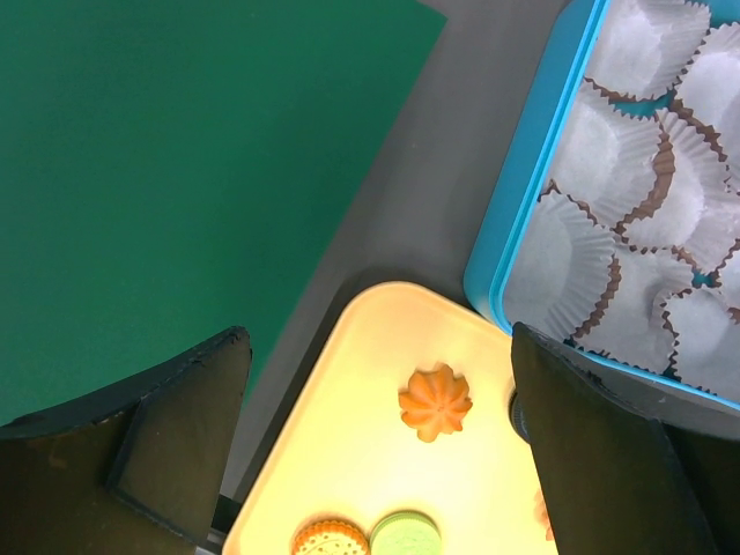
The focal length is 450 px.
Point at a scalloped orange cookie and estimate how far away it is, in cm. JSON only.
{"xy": [435, 404], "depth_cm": 25.9}
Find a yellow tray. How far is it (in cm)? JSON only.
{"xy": [345, 459], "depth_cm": 27.2}
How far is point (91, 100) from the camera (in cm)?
22.0
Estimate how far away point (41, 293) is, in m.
0.230
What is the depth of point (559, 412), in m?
0.108
